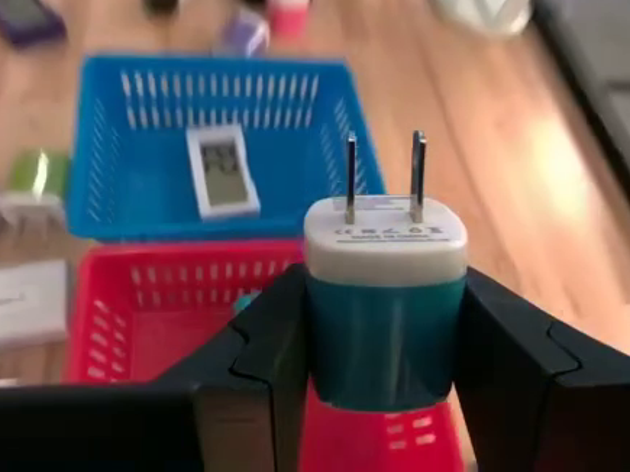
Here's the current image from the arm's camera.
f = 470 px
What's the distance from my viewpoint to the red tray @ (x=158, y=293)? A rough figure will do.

9 inches

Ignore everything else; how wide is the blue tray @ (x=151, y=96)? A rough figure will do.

6 inches

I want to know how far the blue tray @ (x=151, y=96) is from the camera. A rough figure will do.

11 inches

